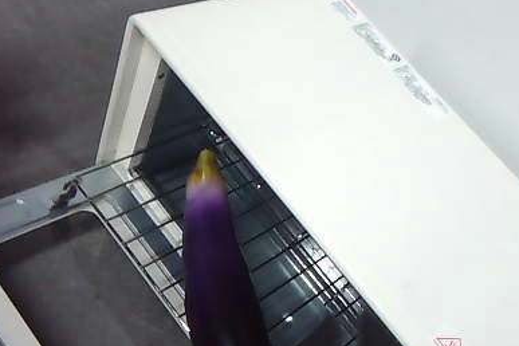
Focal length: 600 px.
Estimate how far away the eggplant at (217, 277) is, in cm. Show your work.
Real size ≈ 4.2 cm
Endpoints: (186, 286), (246, 269)
Size in pixels = √((246 − 186)² + (286 − 269)²) = 62 px
Distance = focal length × real size ÷ size in pixels = 600 × 4.2 ÷ 62 = 40.6 cm
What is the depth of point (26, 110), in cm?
57.1
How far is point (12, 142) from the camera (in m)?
0.55
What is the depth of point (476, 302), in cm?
39.6
